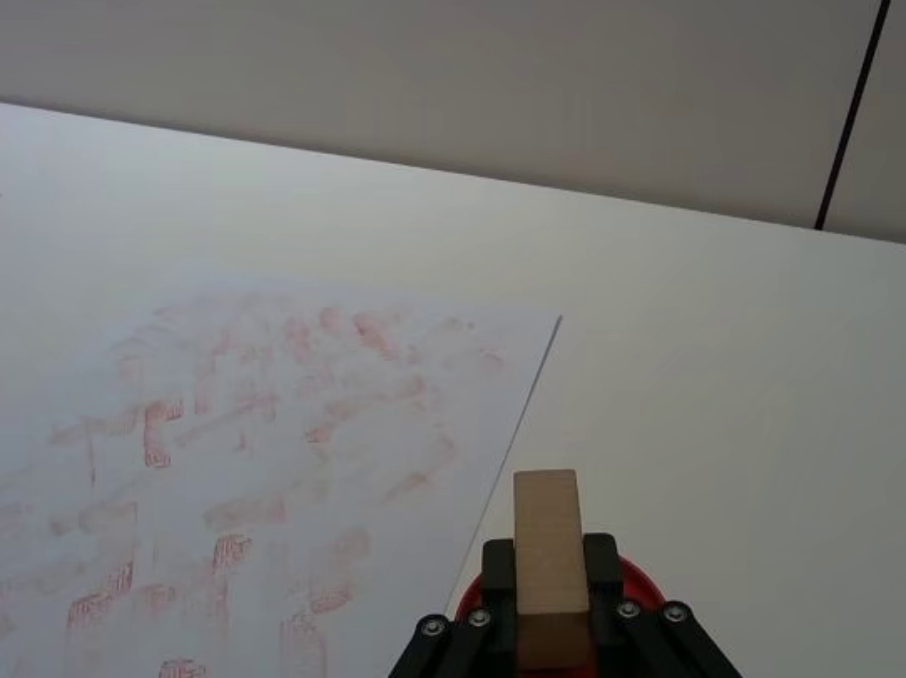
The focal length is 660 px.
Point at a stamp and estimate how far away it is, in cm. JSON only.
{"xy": [550, 538], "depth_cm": 16.3}
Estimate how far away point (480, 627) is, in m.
0.14
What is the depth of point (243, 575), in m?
0.21
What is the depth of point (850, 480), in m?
0.24
